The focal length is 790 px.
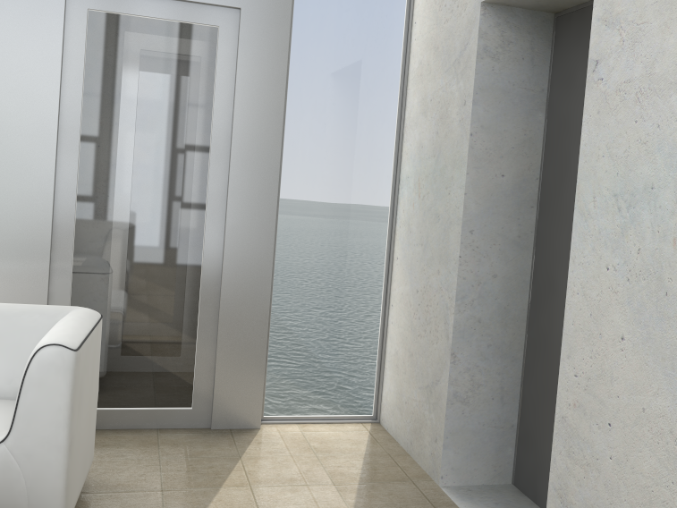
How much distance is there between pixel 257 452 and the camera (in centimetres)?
378

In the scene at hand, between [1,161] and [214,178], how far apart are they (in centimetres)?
96

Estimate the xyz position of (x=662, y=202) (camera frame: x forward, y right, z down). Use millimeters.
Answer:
(2085, 867, -137)

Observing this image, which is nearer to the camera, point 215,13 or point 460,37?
point 460,37

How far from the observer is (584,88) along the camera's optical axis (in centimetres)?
313

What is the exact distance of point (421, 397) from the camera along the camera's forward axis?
3.76 meters

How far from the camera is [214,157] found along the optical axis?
3.93m

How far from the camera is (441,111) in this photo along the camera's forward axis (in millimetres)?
3690

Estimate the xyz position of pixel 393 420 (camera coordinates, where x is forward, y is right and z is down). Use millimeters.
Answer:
(4128, 288, 862)

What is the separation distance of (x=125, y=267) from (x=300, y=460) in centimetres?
124

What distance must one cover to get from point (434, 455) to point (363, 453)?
420mm

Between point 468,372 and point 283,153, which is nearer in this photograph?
point 468,372

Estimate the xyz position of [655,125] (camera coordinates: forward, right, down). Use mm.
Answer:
(2123, 868, -351)

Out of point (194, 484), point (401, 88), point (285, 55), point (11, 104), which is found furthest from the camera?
point (401, 88)

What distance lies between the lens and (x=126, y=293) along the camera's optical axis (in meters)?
3.92

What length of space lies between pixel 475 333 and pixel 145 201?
1.70 m

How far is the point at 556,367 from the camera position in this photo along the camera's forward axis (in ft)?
10.6

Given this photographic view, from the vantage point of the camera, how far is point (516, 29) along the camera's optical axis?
11.0ft

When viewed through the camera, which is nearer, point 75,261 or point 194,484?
point 194,484

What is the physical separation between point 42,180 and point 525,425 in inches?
97.1

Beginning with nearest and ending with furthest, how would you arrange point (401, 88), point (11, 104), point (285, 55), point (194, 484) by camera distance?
point (194, 484) → point (11, 104) → point (285, 55) → point (401, 88)

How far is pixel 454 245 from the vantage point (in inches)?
136

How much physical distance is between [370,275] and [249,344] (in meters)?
0.75
